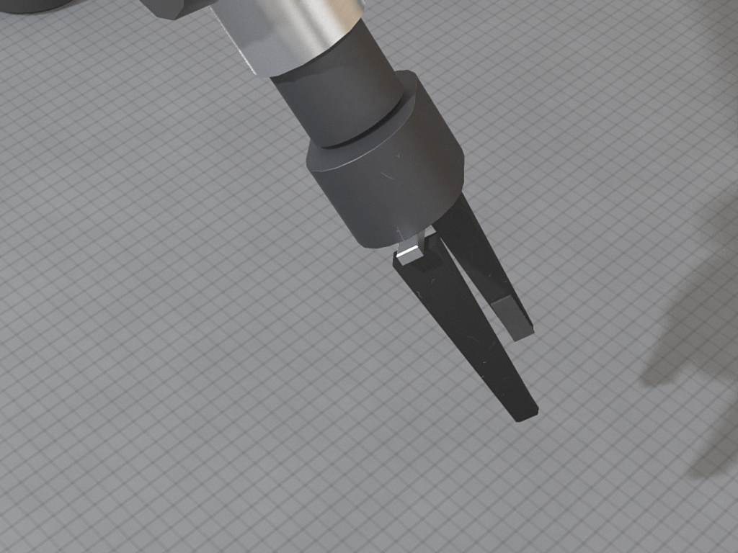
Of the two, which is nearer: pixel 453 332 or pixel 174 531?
pixel 453 332

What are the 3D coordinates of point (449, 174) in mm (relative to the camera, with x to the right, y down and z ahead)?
(35, -45, 654)

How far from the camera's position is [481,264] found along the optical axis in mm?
741

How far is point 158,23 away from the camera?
1.06 meters

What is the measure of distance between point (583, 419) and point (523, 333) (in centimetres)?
8.5

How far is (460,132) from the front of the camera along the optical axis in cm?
97.6

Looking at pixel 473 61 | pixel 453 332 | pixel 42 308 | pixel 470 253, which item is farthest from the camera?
pixel 473 61

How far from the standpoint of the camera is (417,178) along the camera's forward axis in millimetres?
641

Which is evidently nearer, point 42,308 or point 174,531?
point 174,531

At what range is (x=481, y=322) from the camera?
66.9 cm

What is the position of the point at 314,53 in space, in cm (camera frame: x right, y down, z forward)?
(-2.3, -9.3, 62.2)

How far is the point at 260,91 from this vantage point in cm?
100.5

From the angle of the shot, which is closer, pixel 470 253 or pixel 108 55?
pixel 470 253

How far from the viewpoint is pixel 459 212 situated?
0.73m

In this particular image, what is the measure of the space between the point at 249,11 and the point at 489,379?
7.99 inches

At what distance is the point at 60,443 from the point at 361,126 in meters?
0.28

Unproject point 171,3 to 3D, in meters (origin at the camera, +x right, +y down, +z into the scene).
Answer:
(-0.080, -0.111, 0.604)

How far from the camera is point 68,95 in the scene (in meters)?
1.00

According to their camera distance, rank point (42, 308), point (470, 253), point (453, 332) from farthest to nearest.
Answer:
point (42, 308), point (470, 253), point (453, 332)

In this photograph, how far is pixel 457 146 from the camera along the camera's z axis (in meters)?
0.68

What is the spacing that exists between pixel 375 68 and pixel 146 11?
0.47 metres

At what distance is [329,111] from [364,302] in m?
0.25

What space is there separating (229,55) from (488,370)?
0.43m
